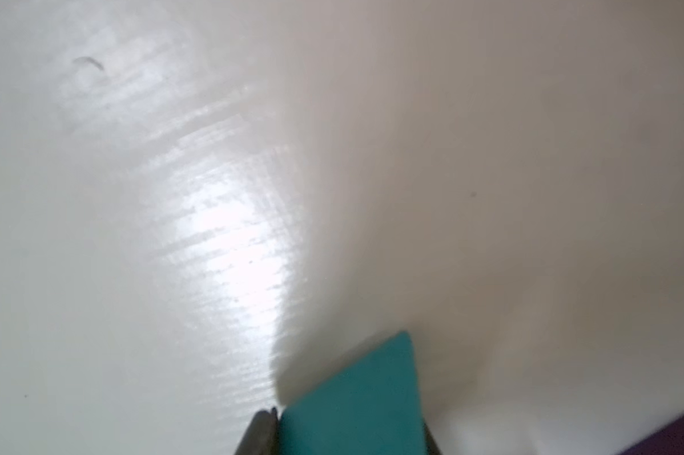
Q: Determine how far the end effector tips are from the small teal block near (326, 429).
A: 0.5 in.
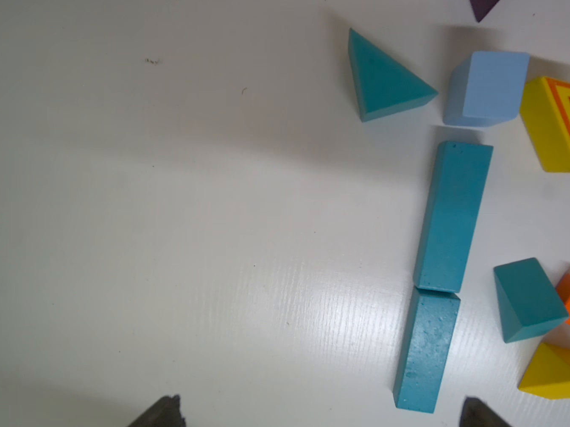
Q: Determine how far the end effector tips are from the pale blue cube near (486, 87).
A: 6.6 in.
